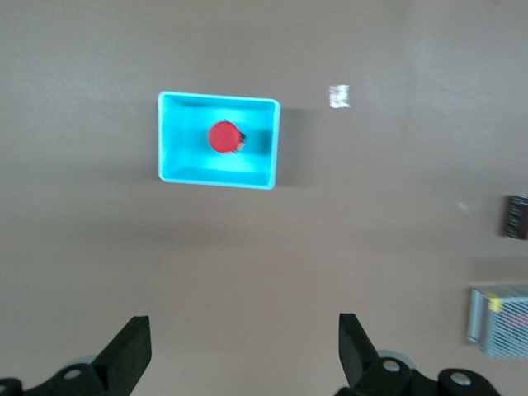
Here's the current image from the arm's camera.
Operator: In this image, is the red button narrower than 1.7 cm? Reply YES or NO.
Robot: NO.
